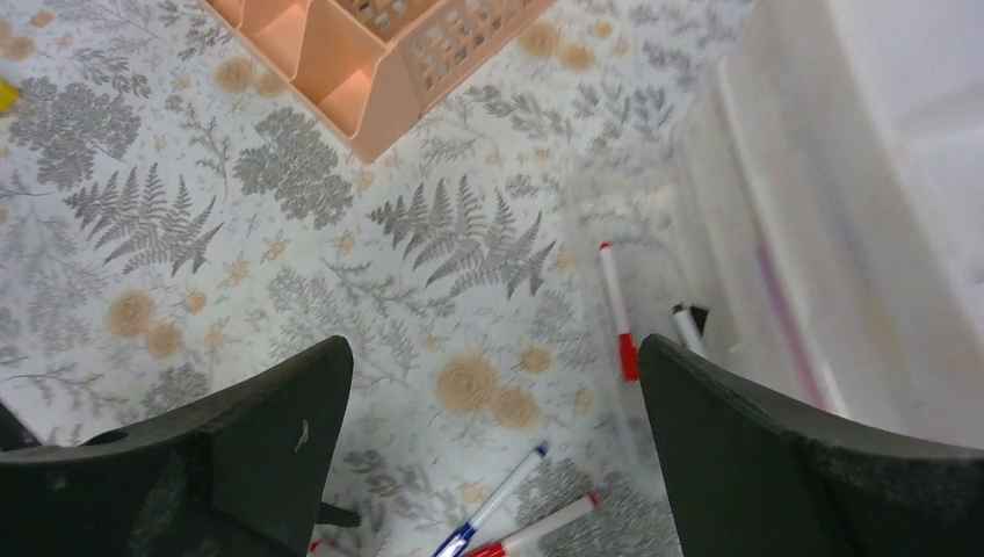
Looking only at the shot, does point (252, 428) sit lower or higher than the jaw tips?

Point (252, 428) is lower in the shot.

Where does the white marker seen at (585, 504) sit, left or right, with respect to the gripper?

right

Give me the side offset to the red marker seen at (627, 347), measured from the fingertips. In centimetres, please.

I'd say 9.5 centimetres right.

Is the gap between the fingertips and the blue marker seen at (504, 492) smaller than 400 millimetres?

yes

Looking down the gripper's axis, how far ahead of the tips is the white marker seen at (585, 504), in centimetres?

Roughly 2.3 centimetres ahead of the tips.

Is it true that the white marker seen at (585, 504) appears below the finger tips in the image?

Yes.

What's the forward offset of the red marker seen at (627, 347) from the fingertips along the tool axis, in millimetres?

Around 116 millimetres to go.

